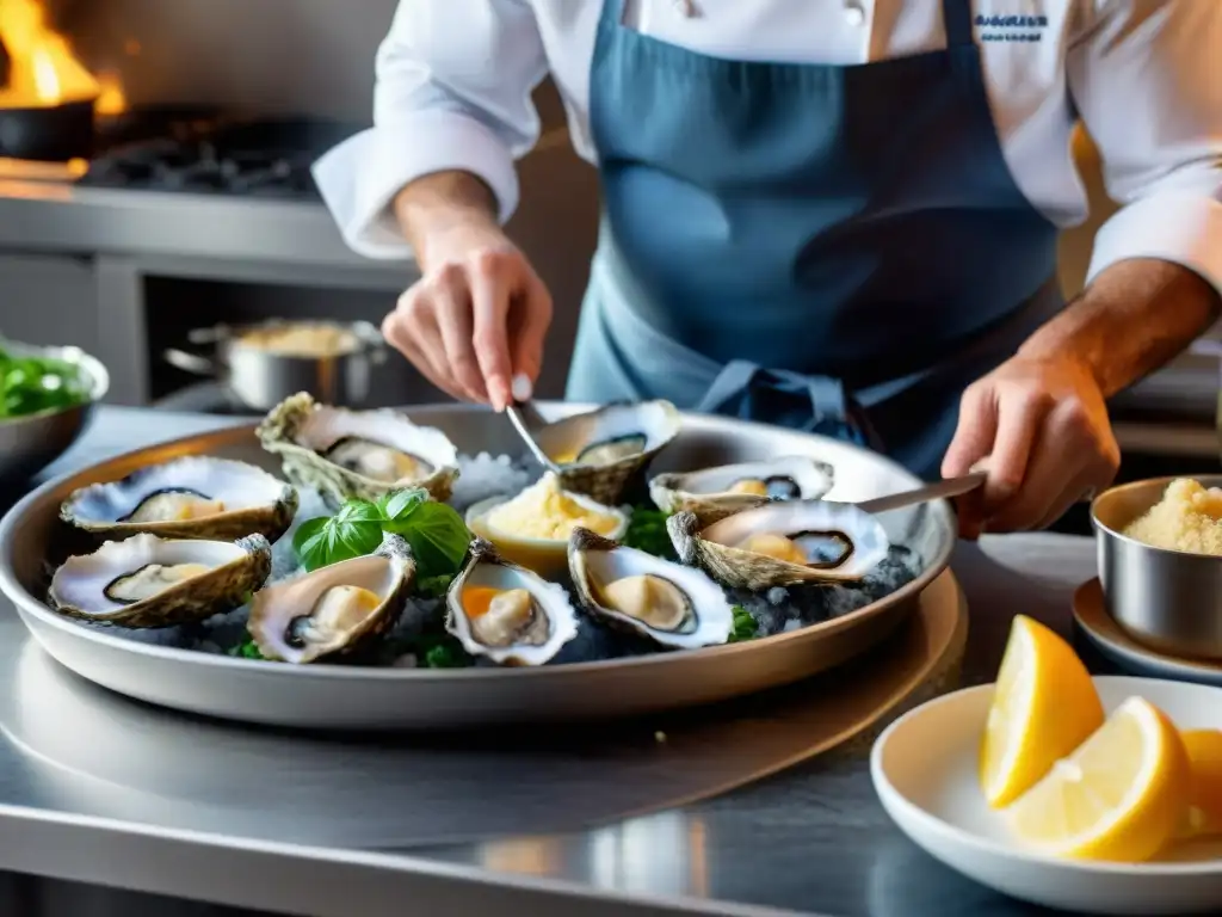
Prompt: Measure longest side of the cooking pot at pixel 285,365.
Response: approximately 7.6in

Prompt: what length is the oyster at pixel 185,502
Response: approximately 4.7in

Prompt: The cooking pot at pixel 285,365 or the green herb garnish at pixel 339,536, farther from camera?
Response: the cooking pot

